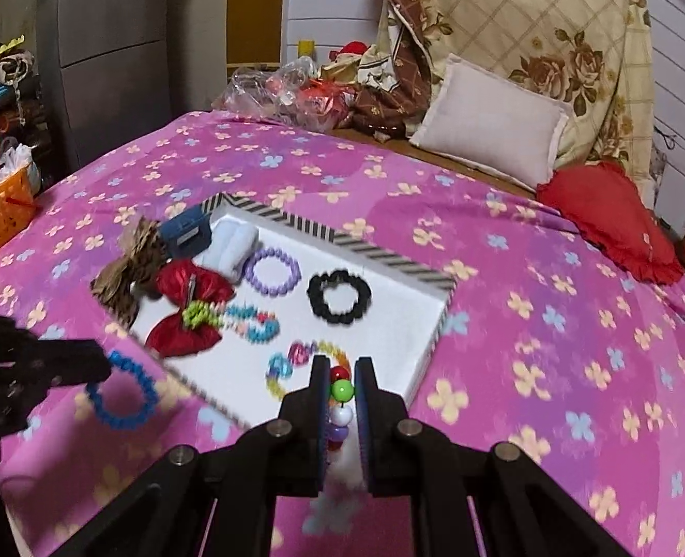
### What depth would a depth sensor at the camera report for the spot at column 275, row 289, in centimeters?
32.4 cm, roughly.

### Kindly provide the distance between the spot at column 317, row 389 and the spot at column 413, row 175. Answer in centimeters.
approx 54.4 cm

### Give an estimate of the distance between the spot at column 259, row 191 and the spot at column 275, row 289. Answer in centimeters.
It's about 24.0 cm.

### What is the depth value of the spot at column 259, row 191, in centimeters?
About 49.5 cm from the camera.

### What's the camera depth reading for the spot at column 317, row 389, in centimeters?
Approximately 9.7 cm.

### From the camera's viewpoint, is the spot at column 160, row 318 closer in than the spot at column 194, row 446?
no

### Estimate the camera's range to the spot at column 318, row 525. Answer in centimeters.
17.0 cm.

